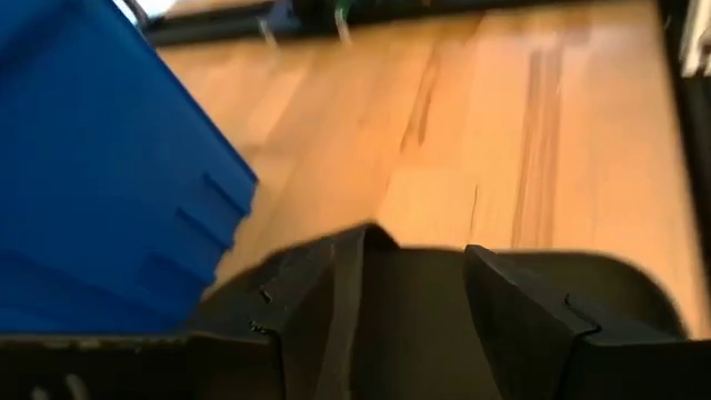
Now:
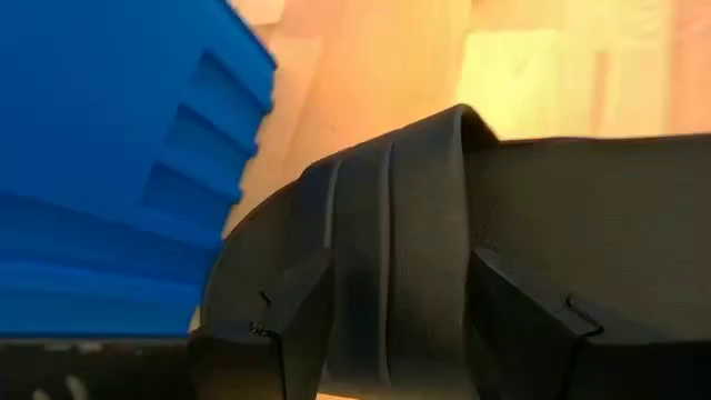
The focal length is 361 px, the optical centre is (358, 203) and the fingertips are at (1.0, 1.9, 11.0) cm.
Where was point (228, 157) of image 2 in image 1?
[207, 248]
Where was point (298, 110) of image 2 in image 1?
[269, 214]
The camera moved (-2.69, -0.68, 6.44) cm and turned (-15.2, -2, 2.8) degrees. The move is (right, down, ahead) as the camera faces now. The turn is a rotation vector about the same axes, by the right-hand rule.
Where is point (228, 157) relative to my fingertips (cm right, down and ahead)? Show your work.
In image 1: (207, 248)
Lens distortion: small
Corrected for the turn = (207, 248) rotated by (15.2, 2, -2.8) degrees = (222, 159)
Disparity in x = 222 - 228 = -6 px, too small to triangulate
Estimated depth ~ 19.6 cm
Right of the camera = (x - centre x) * depth / focal length = (228 - 358) * 19.6 / 361 = -7.1 cm
Down from the camera = (y - centre y) * depth / focal length = (157 - 203) * 19.6 / 361 = -2.5 cm
Offset = (right, down, depth) - fingertips = (-7.1, -2.5, 19.6) - (1.0, 1.9, 11.0) = (-8.1, -4.4, 8.6) cm
Would closing now pinch that exact spot? no
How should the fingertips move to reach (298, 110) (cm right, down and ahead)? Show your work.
In image 1: (269, 214)
Lens distortion: small
Corrected for the turn = (269, 214) rotated by (15.2, 2, -2.8) degrees = (278, 121)
Disparity in x = 278 - 298 = -20 px
Pixels from centre = 278 - 358 = -80 px
Depth = (focal length * move right - pixels from centre * move ahead) / disparity = (361 * (-2.69) - (-80) * 6.44) / (-20) = (-971.09 - (-515.2)) / (-20) = -455.89 / (-20) = 22.8 cm
Right of the camera = (x - centre x) * depth / focal length = (298 - 358) * 22.8 / 361 = -3.8 cm
Down from the camera = (y - centre y) * depth / focal length = (110 - 203) * 22.8 / 361 = -5.9 cm
Offset = (right, down, depth) - fingertips = (-3.8, -5.9, 22.8) - (1.0, 1.9, 11.0) = (-4.8, -7.8, 11.8) cm
Would closing now pinch that exact spot? no
